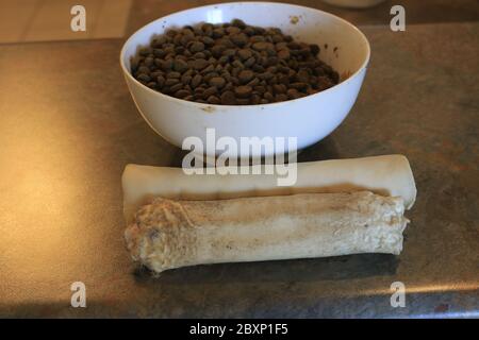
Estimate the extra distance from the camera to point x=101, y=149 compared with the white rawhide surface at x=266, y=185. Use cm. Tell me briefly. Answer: Roughly 8.8 cm.
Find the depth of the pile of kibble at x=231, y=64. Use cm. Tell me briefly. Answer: Roughly 54.4 cm from the viewpoint.
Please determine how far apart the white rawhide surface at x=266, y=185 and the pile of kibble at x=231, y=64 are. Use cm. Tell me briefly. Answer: About 10.4 cm apart.
